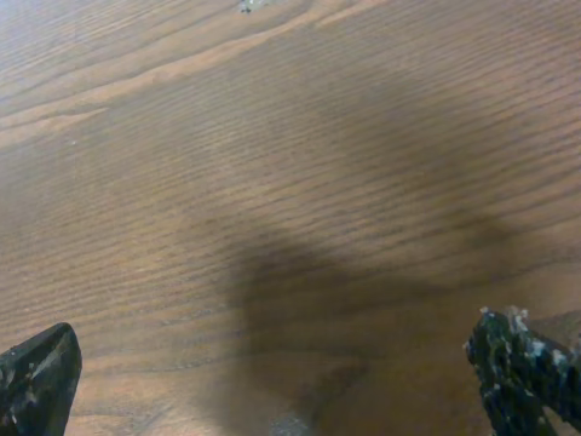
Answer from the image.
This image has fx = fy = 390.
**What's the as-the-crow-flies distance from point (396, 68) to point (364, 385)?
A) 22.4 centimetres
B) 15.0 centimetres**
B

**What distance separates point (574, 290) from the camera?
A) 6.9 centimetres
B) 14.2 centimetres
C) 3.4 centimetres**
B

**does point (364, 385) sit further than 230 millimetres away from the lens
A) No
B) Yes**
A

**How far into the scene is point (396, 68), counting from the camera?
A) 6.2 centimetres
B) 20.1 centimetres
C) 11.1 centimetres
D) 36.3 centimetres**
B

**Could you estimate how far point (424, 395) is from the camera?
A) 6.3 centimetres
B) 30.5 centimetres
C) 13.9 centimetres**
C

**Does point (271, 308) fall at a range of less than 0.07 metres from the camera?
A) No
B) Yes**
A

